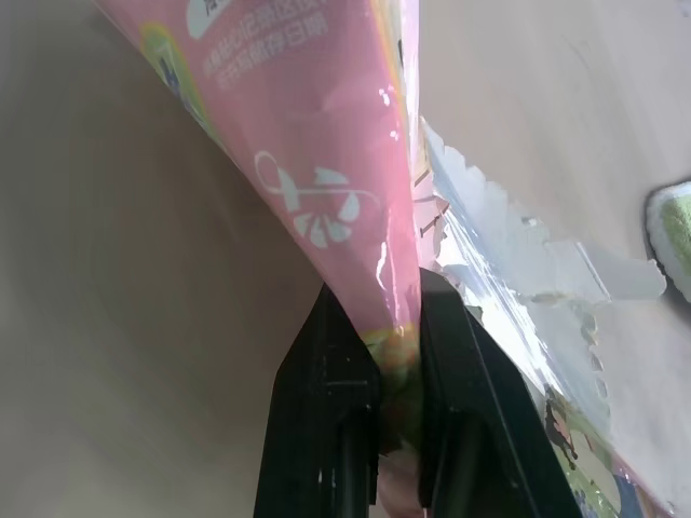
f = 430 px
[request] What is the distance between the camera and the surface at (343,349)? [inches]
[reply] 2.4 inches
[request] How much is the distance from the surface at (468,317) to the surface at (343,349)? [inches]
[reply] 0.9 inches
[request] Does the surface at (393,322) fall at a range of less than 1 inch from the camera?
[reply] no
